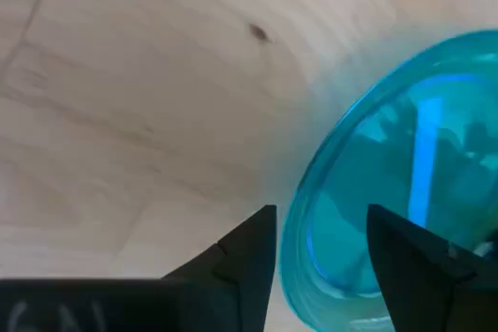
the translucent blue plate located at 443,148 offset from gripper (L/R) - Right 0.060 metres.
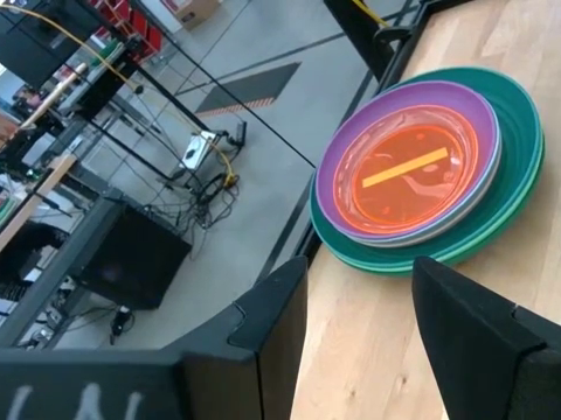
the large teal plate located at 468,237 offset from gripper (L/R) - Right 0.108 metres.
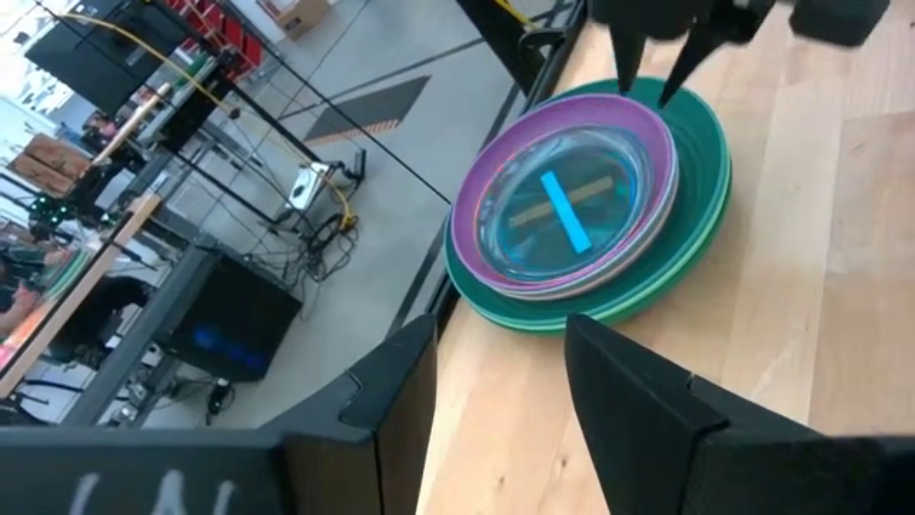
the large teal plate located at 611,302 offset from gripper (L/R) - Right 0.094 metres.
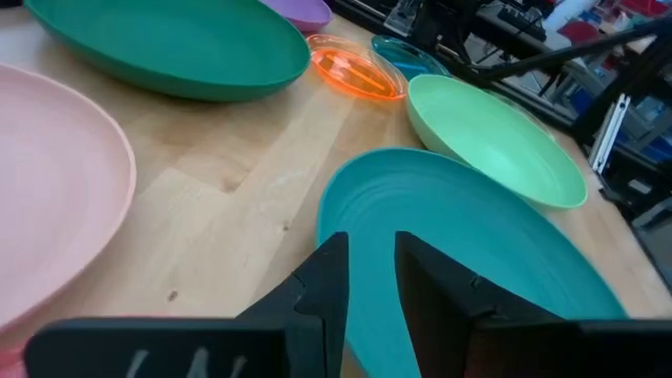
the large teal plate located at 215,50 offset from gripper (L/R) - Left 0.145 metres.
